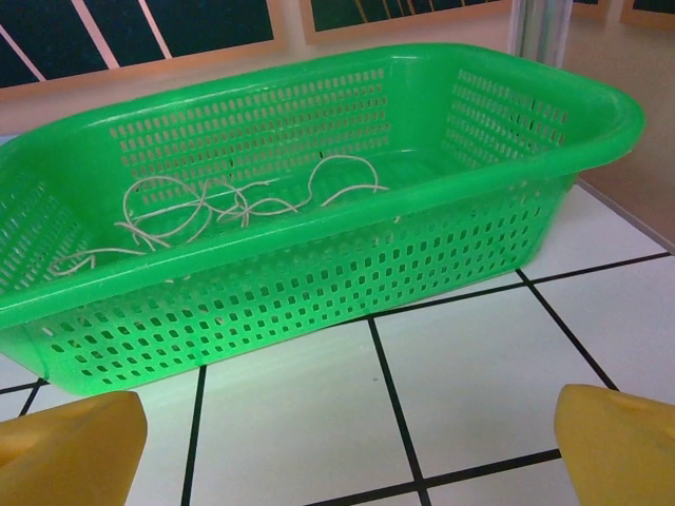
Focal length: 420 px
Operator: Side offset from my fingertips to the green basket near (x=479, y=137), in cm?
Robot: Right by 11.0 cm.
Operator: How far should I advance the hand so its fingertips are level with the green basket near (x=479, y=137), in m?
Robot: ~0.270 m.
